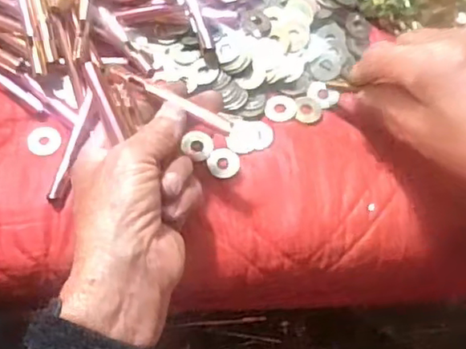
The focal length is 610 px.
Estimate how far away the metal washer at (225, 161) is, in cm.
40.7
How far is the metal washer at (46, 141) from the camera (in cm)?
40.8
